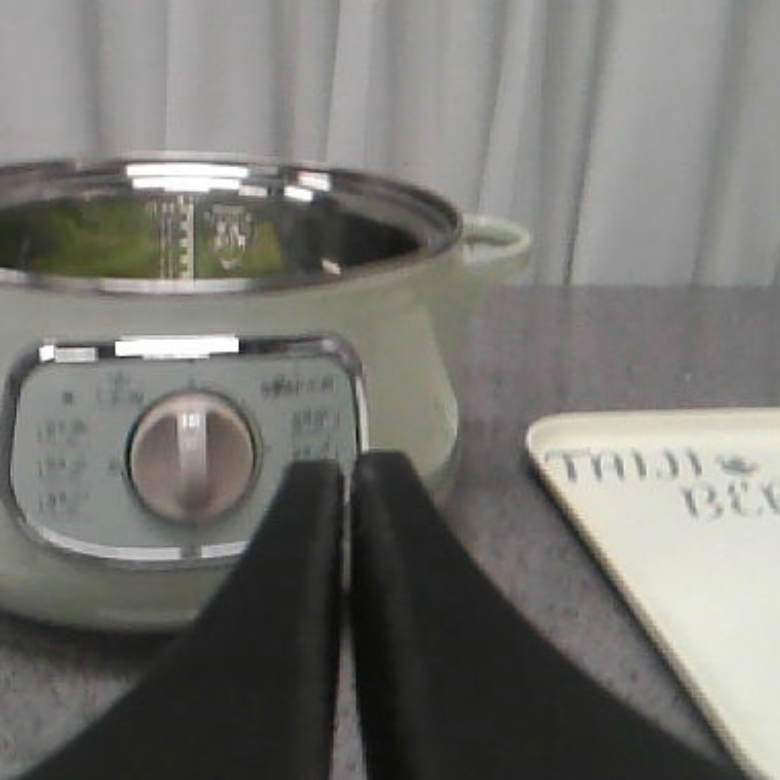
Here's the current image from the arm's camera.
### How far must I push the gripper forward so the fingertips line up with the steel pot? I need it in centimeters. Digits only.
18.7

### How much do the fingers need to go left or right to get in line with the steel pot? I need it in centimeters. Digits only. Positive means right.
-6.8

